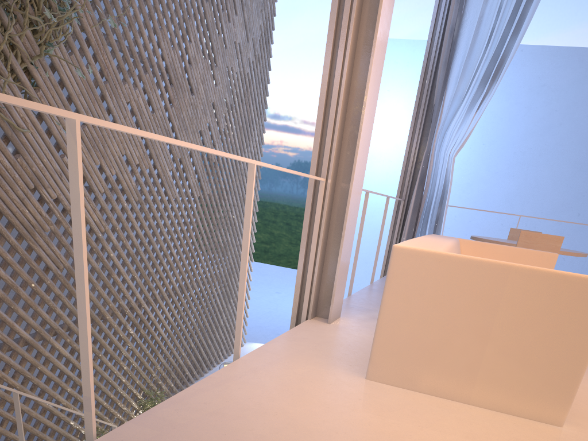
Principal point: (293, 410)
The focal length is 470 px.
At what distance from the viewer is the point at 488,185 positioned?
8.32 meters

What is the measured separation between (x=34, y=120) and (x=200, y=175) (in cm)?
184

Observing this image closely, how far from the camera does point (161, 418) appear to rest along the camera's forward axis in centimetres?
92

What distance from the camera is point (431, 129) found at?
2.91 meters

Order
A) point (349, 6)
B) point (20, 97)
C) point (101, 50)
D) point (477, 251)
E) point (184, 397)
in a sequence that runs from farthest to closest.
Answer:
point (101, 50) → point (20, 97) → point (477, 251) → point (349, 6) → point (184, 397)

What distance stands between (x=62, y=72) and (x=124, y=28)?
0.64 meters

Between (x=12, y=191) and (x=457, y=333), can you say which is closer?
(x=457, y=333)

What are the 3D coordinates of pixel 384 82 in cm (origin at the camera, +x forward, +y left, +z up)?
(832, -159, 577)

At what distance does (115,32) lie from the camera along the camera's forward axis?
2590mm

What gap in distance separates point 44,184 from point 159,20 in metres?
1.50

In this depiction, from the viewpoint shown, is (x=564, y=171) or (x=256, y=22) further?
(x=564, y=171)

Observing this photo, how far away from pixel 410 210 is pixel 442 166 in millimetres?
343

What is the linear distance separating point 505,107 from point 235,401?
9214 mm

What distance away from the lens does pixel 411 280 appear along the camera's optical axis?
3.76 ft

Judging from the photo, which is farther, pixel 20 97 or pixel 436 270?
pixel 20 97

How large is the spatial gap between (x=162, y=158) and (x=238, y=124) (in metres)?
1.53

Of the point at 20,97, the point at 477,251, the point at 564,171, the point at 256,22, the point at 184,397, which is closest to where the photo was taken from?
the point at 184,397

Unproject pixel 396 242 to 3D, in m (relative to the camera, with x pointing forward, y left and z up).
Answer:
(3.35, -0.73, 1.19)

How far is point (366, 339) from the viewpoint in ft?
5.43

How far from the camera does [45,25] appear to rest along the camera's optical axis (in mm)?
2134

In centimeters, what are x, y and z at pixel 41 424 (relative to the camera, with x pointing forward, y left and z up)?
(359, 192, -11)

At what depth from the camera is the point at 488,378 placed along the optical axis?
116 centimetres

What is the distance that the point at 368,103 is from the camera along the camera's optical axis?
151 centimetres
